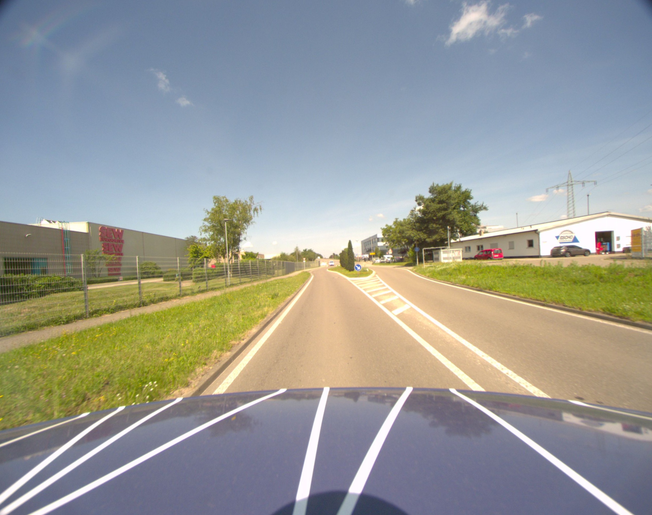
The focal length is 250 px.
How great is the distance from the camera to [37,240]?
1551 inches

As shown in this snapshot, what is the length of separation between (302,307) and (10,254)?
171 ft

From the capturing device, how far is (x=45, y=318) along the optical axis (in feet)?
24.5

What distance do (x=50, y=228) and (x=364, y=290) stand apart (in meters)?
56.7

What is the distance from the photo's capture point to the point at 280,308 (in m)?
8.79

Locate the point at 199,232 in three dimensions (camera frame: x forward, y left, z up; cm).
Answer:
(2339, 1201, 234)

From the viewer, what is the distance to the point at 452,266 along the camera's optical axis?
17.5 meters

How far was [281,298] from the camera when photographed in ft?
35.0

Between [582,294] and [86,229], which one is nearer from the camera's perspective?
[582,294]

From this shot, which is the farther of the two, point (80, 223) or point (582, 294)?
point (80, 223)

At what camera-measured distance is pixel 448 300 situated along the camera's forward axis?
9.00 meters

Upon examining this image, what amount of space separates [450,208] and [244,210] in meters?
28.8

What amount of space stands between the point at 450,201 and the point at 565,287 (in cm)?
2709

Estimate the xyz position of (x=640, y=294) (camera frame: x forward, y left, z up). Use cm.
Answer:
(598, -776, -92)

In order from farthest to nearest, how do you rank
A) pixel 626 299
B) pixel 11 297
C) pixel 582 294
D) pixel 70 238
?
1. pixel 70 238
2. pixel 11 297
3. pixel 582 294
4. pixel 626 299

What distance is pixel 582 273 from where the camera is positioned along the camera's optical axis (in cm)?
863

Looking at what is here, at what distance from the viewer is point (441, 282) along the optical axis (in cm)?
1427

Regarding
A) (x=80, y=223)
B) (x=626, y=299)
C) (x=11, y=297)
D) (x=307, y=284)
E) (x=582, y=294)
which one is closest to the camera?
(x=626, y=299)

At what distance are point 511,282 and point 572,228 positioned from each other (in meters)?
38.1

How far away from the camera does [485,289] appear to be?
984 centimetres

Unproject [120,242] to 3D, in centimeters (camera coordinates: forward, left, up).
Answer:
(5618, 4693, 340)

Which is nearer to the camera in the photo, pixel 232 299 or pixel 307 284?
pixel 232 299

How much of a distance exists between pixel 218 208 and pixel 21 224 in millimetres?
38915
